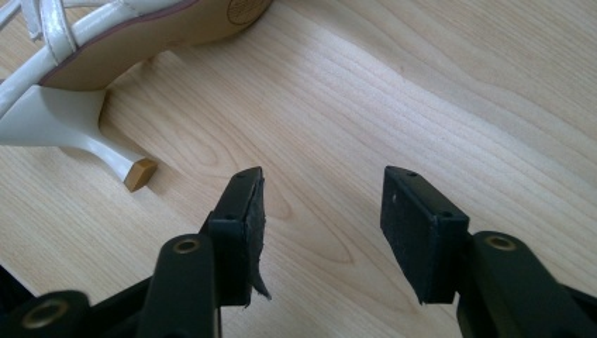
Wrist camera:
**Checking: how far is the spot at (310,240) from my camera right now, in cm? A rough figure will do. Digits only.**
16

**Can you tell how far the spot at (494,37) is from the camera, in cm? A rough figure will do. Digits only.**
17

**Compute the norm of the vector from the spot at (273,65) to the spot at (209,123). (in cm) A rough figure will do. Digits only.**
5

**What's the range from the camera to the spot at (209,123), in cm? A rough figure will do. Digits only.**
17

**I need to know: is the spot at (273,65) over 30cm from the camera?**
no

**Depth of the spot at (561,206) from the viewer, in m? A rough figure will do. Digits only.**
0.16

